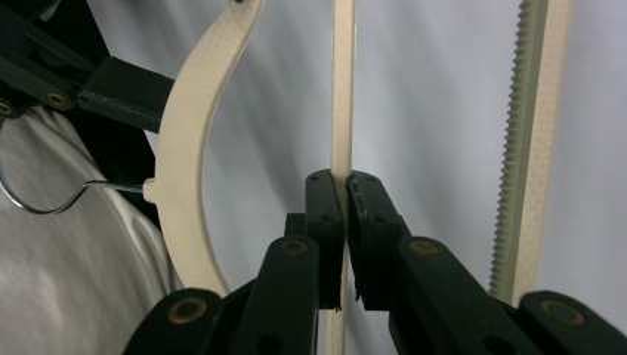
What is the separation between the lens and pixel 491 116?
0.477 feet

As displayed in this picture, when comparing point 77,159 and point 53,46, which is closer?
point 53,46

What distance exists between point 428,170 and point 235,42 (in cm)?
10.8

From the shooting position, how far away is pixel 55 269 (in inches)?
8.34

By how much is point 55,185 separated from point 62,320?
3.72 inches

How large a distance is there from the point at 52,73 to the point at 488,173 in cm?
18.0

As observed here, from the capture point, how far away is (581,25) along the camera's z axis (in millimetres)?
133

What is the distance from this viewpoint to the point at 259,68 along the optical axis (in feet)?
0.573

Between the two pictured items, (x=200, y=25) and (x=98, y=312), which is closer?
(x=200, y=25)

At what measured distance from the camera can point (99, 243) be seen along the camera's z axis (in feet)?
0.776

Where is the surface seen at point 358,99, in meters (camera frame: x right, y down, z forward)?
(0.023, -0.039, 0.161)

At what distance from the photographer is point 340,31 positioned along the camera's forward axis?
0.085m

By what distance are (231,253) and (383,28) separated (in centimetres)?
14.8

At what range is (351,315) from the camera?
17.5 cm

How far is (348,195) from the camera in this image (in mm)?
87

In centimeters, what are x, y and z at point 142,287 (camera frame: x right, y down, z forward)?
(-13.4, 8.7, 25.2)

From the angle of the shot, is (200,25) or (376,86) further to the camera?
(200,25)
